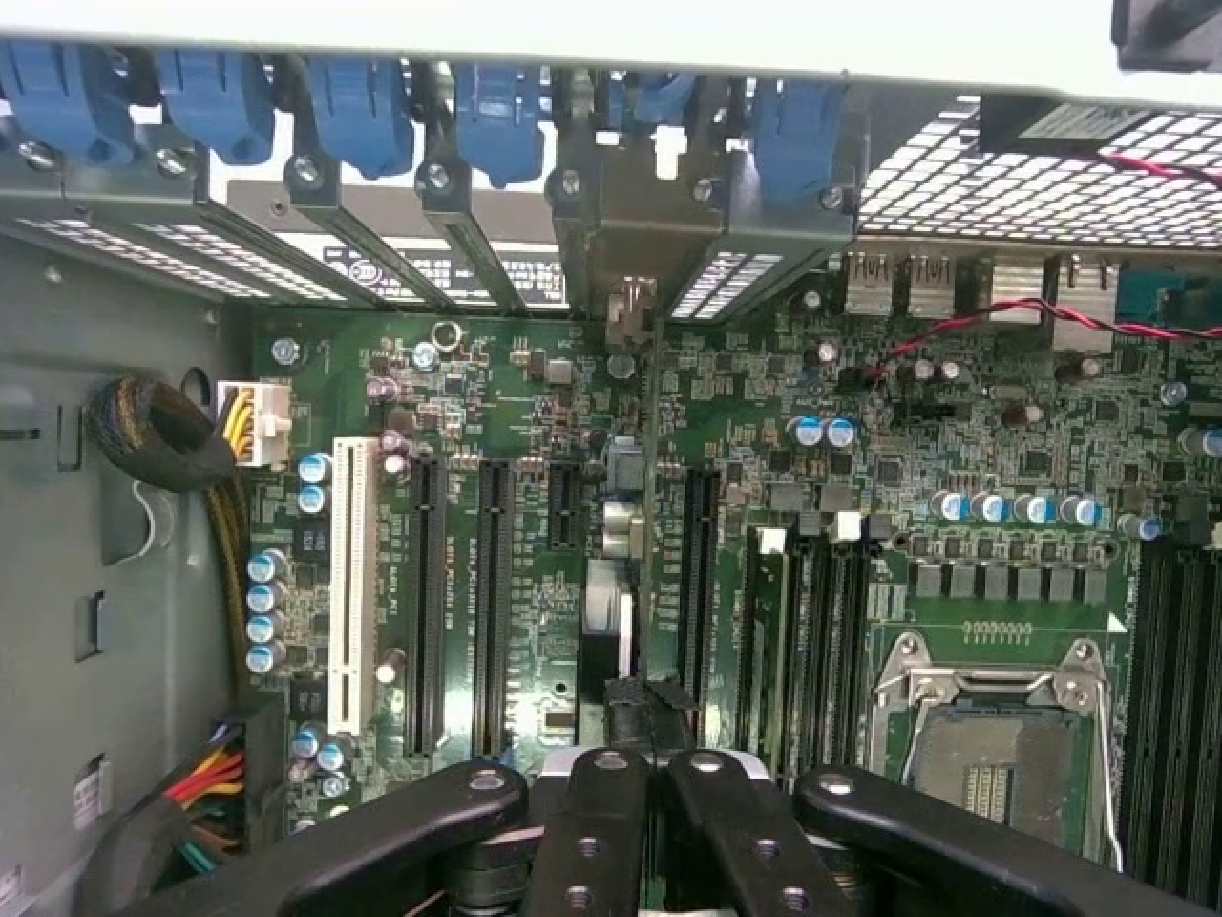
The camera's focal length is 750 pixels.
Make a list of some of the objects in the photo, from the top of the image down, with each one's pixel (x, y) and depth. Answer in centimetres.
blue plastic clip: [71, 98]; 10.1 cm
blue plastic clip: [220, 100]; 10.2 cm
blue plastic clip: [663, 100]; 10.7 cm
blue plastic clip: [359, 106]; 10.2 cm
blue plastic clip: [795, 127]; 10.3 cm
blue plastic clip: [499, 134]; 10.5 cm
white power connector: [268, 426]; 20.6 cm
blue silver capacitor: [839, 434]; 22.5 cm
blue silver capacitor: [316, 469]; 22.0 cm
blue silver capacitor: [314, 499]; 22.0 cm
black expansion slot: [701, 503]; 22.6 cm
black memory slot: [495, 516]; 22.5 cm
black expansion slot: [566, 532]; 22.4 cm
blue silver capacitor: [266, 566]; 22.0 cm
green motherboard: [921, 568]; 22.9 cm
black expansion slot: [426, 575]; 22.6 cm
blue silver capacitor: [262, 598]; 22.0 cm
blue silver capacitor: [264, 627]; 22.0 cm
white expansion slot: [350, 690]; 21.6 cm
black expansion slot: [1169, 797]; 23.5 cm

